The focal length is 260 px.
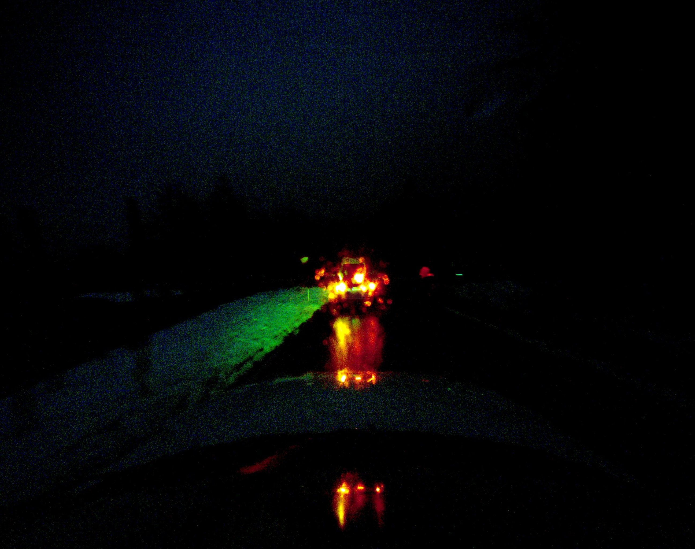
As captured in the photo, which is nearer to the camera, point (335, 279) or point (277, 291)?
point (335, 279)

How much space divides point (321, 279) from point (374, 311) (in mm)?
13676

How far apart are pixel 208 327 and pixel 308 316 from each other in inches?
127

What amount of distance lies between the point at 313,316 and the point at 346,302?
7.41 ft

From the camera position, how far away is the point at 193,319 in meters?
8.38

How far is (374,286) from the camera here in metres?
11.2

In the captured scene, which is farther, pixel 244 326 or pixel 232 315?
pixel 232 315

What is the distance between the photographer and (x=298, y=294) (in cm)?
1519

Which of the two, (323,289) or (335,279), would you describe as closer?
(335,279)

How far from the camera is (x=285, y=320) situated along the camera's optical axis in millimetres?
7577

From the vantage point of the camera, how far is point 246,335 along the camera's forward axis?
5.74 m

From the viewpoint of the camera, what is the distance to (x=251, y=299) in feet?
42.7

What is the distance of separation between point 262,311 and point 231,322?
1.89 metres

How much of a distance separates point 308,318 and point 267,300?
13.9ft

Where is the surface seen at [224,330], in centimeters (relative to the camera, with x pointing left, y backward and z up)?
(297, -605, -131)

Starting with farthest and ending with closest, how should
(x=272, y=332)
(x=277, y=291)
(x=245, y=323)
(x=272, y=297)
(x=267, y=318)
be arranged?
(x=277, y=291) > (x=272, y=297) > (x=267, y=318) > (x=245, y=323) > (x=272, y=332)

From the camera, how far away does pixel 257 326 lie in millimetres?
6661

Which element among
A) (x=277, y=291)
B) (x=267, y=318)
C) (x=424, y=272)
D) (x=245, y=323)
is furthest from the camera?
(x=424, y=272)

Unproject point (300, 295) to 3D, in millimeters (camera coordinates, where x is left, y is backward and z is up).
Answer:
(2946, -14719, -1276)

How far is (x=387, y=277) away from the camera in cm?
4678

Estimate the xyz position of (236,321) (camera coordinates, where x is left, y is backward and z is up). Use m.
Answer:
(3.20, -7.17, -1.33)

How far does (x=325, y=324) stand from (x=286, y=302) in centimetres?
433

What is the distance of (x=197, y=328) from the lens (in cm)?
628
